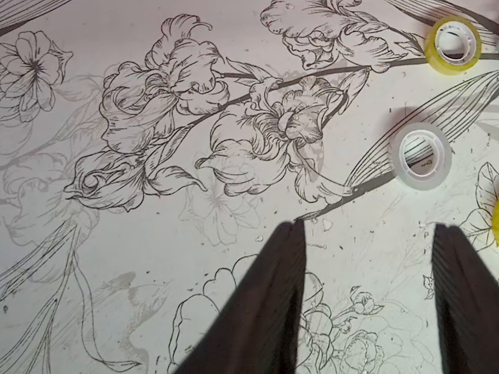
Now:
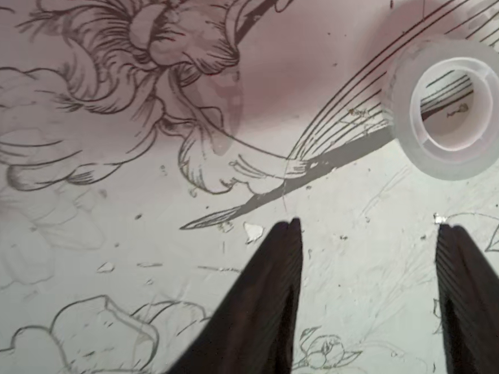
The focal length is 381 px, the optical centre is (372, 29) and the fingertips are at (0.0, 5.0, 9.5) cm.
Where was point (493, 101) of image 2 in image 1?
[443, 156]
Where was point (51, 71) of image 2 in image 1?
[246, 141]
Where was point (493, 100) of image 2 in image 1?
[443, 155]
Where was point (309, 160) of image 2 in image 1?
[353, 187]
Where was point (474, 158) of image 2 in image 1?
[437, 189]
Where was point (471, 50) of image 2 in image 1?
[428, 128]
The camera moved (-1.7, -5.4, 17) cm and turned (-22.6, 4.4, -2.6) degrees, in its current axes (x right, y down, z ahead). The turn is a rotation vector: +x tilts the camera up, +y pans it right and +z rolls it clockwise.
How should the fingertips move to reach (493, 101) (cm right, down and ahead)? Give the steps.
In image 1: (443, 156)
Lens distortion: small, but non-square pixels can throw off triangulation
Depth ≈ 13.7 cm
Right of the camera ≈ 4.4 cm
Down from the camera ≈ 2.4 cm
Offset = (right, down, depth) - fingertips = (4.4, 2.4, 13.7) - (0.0, 5.0, 9.5) = (4.4, -2.6, 4.2) cm
Between the fingers? no
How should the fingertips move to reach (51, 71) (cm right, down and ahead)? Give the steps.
In image 1: (246, 141)
Lens distortion: small
Corrected for the turn = (246, 141) rotated by (22.6, -4.4, 2.6) degrees = (216, -18)
Parallax in x = 216 - 51 = 165 px
Pixels from centre = 216 - 372 = -156 px
Depth = (focal length × move right - pixels from centre × move ahead) / parallax = (381 × (-1.7) - (-156) × 17) / 165 = (-647.7 - (-2652)) / 165 = 2004.3 / 165 = 12.1 cm
Right of the camera = (x - centre x) × depth / focal length = (51 - 372) × 12.1 / 381 = -10.2 cm
Down from the camera = (y - centre y) × depth / focal length = (71 - 29) × 12.1 / 381 = 1.3 cm
Offset = (right, down, depth) - fingertips = (-10.2, 1.3, 12.1) - (0.0, 5.0, 9.5) = (-10.2, -3.7, 2.6) cm
Between the fingers? no
